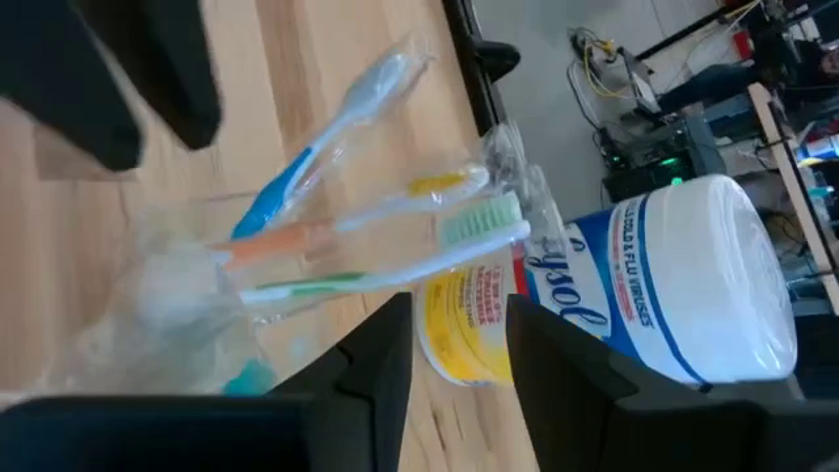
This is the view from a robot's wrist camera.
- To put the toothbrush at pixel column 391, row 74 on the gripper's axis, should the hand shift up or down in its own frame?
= up
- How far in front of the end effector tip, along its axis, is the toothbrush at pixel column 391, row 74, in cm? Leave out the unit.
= 9.5
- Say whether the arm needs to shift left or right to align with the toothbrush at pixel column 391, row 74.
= left
